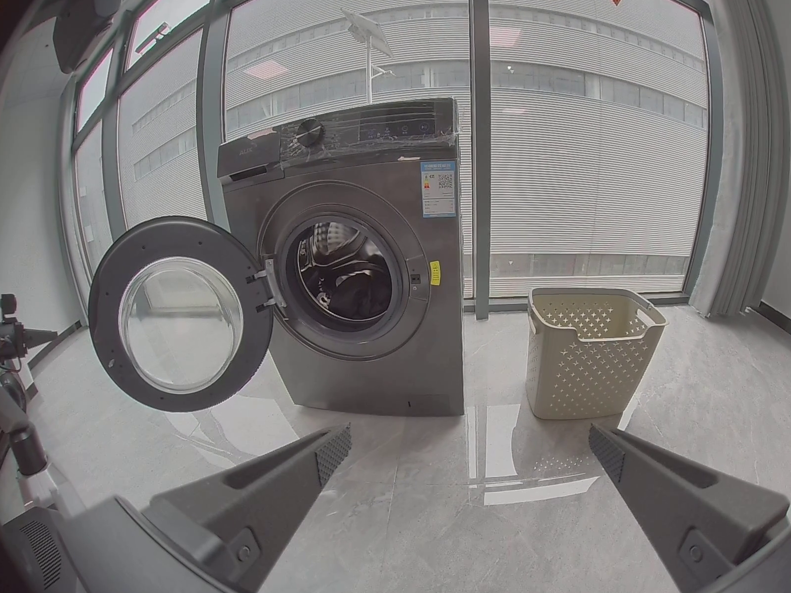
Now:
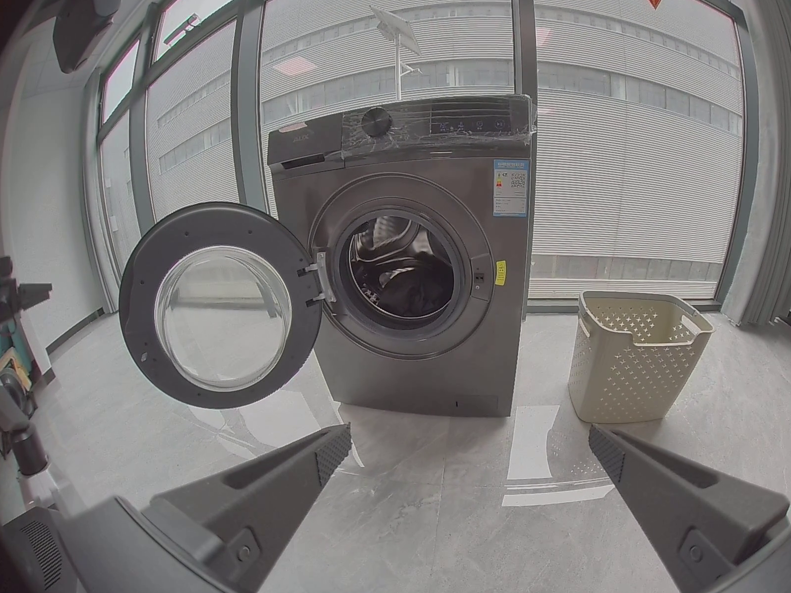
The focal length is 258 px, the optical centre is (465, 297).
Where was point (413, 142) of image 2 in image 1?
[344, 150]
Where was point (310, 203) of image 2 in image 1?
[256, 212]
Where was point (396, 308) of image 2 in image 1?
[345, 311]
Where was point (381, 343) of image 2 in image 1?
[330, 346]
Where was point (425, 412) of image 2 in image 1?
[381, 413]
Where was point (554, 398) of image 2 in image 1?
[512, 396]
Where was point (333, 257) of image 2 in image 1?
[280, 264]
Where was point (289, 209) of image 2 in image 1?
[238, 219]
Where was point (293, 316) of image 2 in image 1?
[244, 322]
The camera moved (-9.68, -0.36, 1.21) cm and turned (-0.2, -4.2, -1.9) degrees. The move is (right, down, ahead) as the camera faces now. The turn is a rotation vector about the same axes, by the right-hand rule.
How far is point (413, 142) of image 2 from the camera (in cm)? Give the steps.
Match in image 1: (344, 150)
Lens distortion: too large to triangulate
Estimated depth: about 43.8 cm
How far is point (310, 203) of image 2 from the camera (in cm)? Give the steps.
Match in image 1: (256, 212)
Lens distortion: too large to triangulate
Estimated depth: about 51.0 cm
